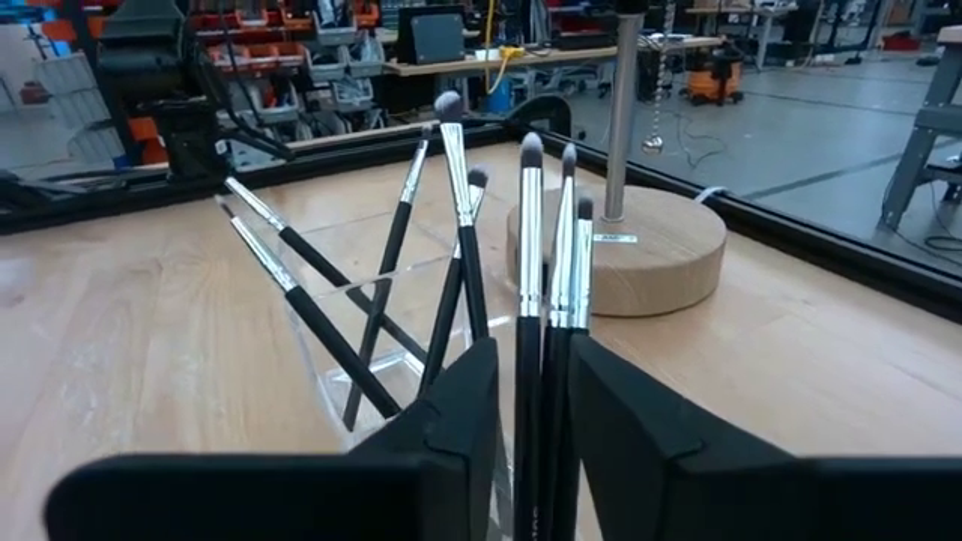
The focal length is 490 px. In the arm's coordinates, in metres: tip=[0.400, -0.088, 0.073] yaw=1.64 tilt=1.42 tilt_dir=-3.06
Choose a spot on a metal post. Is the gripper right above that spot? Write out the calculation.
Metal post: pixel (617, 120)
Spot straight below the gripper: (529, 355)
Error right in the picture ≈ 0.070 m
Error up in the picture ≈ 0.211 m
Picture right, in the arm's axes = (cos(yaw), sin(yaw)) = (cos(1.64), sin(1.64)) = (-0.069, 0.998)
Picture up, in the arm's axes = (-sin(yaw), cos(yaw)) = (-0.998, -0.069)
Move = error right * picture right + error up * picture up = 0.070 * (-0.069, 0.998) + 0.211 * (-0.998, -0.069) = (-0.215, 0.055) m
Target = tip + move = (0.400, -0.088) + (-0.215, 0.055) = (0.185, -0.033) m
Length of the move = sqrt((-0.215)^2 + 0.055^2) = 0.222 m
Lined up (within 0.02 m)? 0.222 >= 0.02, so no
